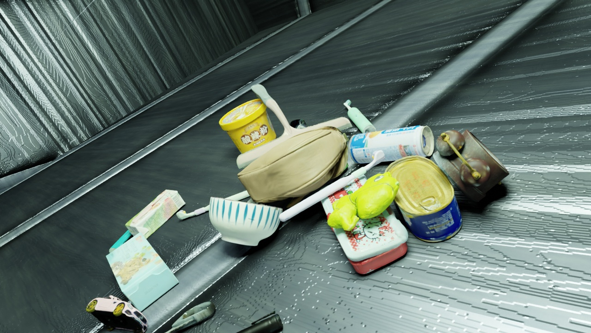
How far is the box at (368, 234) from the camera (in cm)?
59.5
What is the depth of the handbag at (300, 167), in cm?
72.1
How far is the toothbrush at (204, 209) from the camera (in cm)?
86.6
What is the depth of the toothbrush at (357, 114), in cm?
93.1
